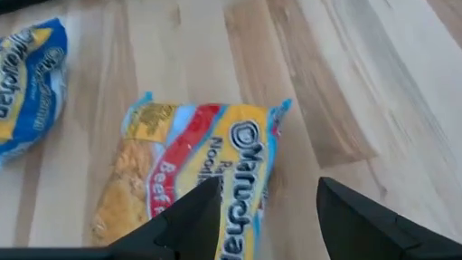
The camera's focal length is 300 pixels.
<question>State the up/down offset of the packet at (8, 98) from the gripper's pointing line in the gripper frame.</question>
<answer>0.8 cm up</answer>
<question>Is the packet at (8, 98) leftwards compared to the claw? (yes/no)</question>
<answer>yes</answer>
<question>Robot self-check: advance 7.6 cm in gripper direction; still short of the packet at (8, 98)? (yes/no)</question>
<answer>yes</answer>
